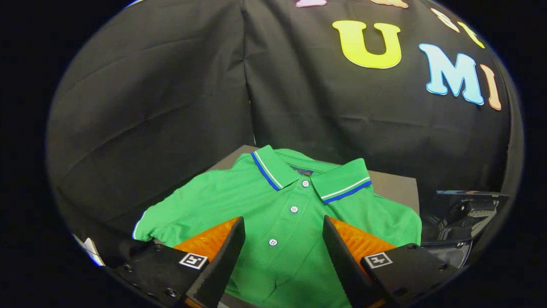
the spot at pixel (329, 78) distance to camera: 25.6 inches
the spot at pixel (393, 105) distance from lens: 21.6 inches
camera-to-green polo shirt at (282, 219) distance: 6.5 inches
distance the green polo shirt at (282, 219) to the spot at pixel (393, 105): 28.0 inches
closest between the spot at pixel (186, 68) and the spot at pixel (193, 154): The spot at pixel (186, 68)
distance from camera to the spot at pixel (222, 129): 29.4 inches
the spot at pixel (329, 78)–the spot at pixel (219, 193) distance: 28.1 inches
